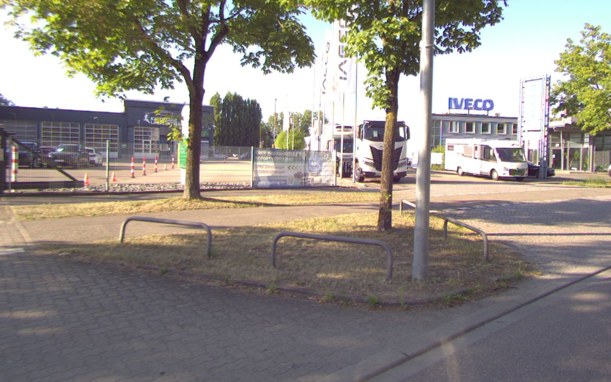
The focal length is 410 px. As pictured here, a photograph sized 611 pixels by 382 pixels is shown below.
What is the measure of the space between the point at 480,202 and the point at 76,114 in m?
56.5

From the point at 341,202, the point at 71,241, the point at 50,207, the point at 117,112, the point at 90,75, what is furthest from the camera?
the point at 117,112

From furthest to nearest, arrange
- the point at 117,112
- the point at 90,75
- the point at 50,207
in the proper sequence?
the point at 117,112 → the point at 90,75 → the point at 50,207

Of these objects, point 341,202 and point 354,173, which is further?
point 354,173

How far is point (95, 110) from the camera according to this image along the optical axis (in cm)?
5614

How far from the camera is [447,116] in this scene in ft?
146

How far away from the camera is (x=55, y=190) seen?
1165cm

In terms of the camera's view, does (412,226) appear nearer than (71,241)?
No

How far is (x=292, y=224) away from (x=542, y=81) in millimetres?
29675

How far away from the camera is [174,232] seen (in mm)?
7043

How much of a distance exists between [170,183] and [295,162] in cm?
486

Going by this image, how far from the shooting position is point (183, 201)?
10.6 meters

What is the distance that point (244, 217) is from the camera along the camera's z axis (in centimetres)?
881

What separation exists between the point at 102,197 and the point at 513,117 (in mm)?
45364

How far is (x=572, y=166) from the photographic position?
142 feet

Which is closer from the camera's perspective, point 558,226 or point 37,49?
point 37,49

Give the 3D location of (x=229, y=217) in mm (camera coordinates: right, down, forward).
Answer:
(-1592, 538, 8748)

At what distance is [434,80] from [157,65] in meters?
7.62

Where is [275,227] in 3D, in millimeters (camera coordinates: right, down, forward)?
(-542, 651, 7709)

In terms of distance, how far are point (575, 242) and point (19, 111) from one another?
6196 cm

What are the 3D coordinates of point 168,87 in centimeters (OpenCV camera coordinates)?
(-346, -252, 1030)

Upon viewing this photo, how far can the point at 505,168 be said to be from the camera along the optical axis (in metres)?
27.1

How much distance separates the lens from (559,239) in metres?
7.98
